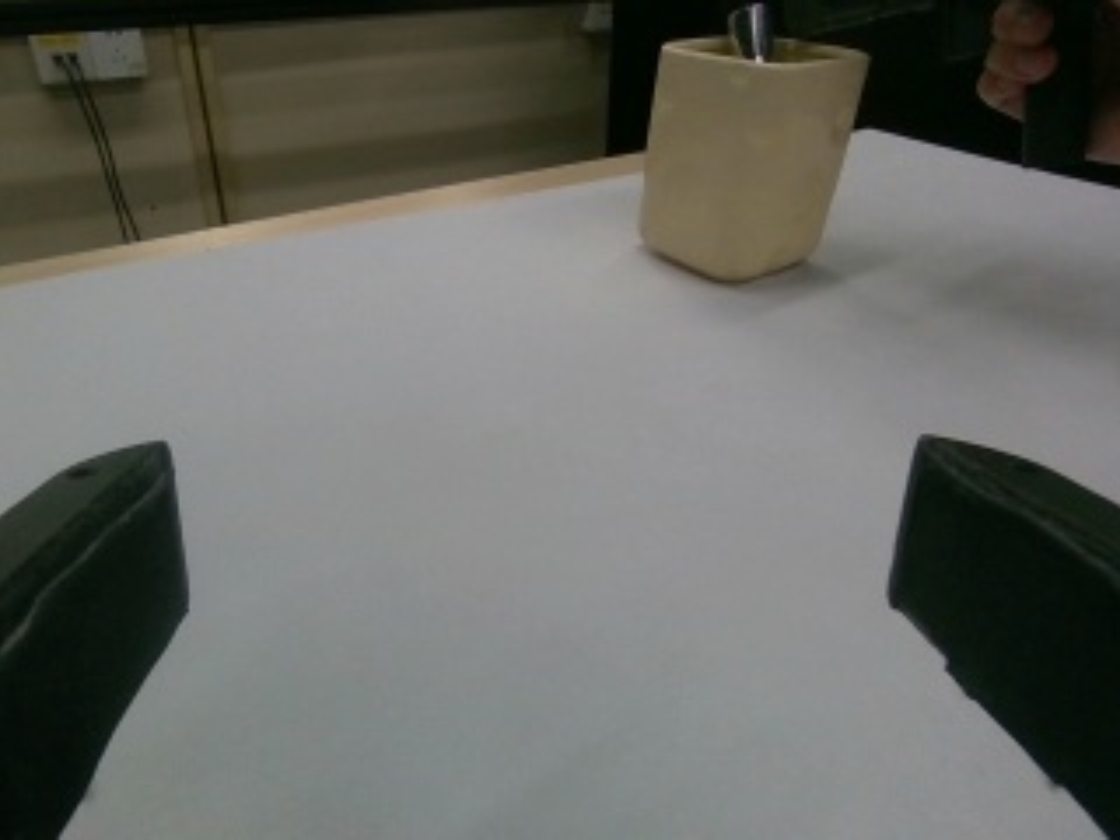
Before the grasp: does the cream square ceramic cup fit within a 0.2 m grip aperture? Reply YES or NO. YES.
From this vantage point, how far off is the cream square ceramic cup? [m] A rough figure will do. 0.35
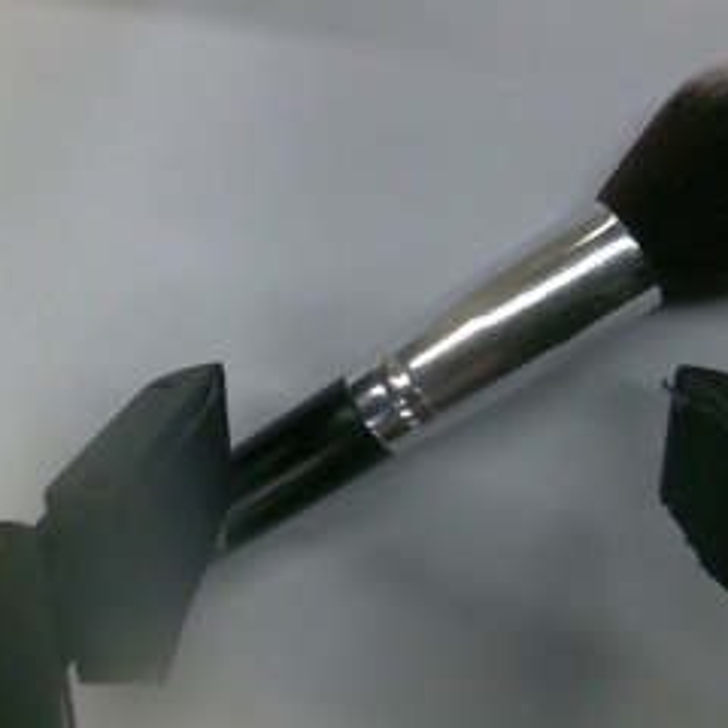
Before the grasp: does the metal ferrule fit within a 0.04 m grip aperture? Reply YES or NO. YES.
From this vantage point, how far off is the metal ferrule? [m] A rough figure will do. 0.10
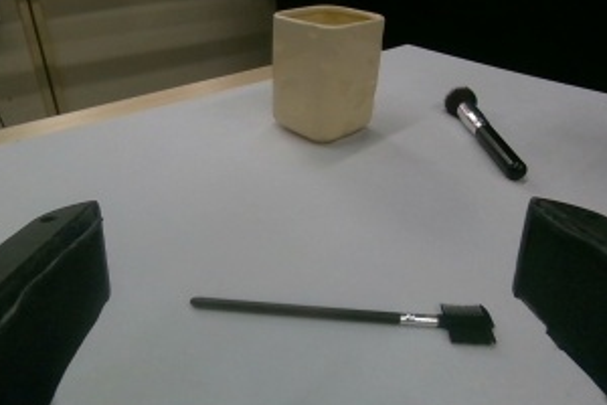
From this vantage point, how far off is the cream square ceramic cup? [m] A rough figure will do. 0.35
